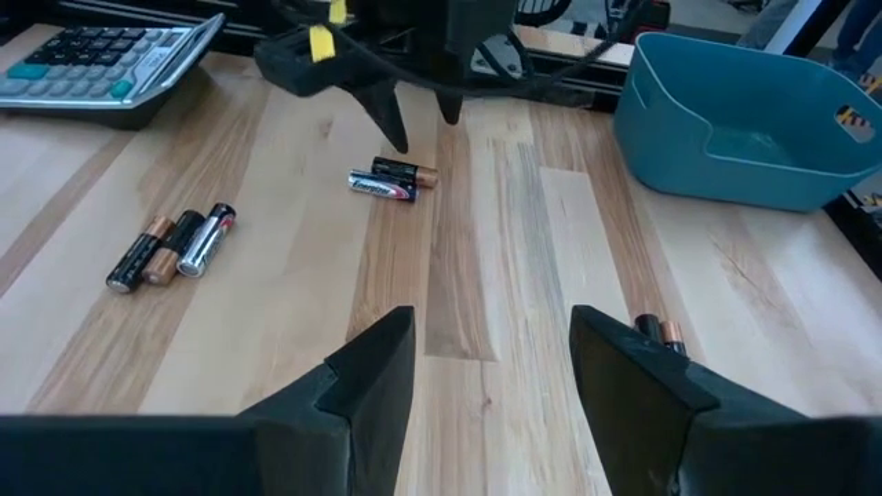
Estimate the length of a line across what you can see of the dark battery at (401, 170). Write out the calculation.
Real span ≈ 4.8 cm
Edges: (372, 163), (436, 180)
Span in pixels = sqrt((436 - 372)^2 + (180 - 163)^2) = 66 px
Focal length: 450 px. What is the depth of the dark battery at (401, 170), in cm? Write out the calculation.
Depth = focal length * real span / span in pixels = 450 * 4.8 / 66 = 32.7 cm
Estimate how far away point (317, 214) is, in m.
0.301
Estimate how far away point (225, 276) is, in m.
0.258
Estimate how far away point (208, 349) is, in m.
0.228
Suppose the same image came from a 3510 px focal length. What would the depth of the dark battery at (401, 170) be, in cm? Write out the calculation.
Depth = focal length * real span / span in pixels = 3510 * 4.8 / 66 = 255.3 cm
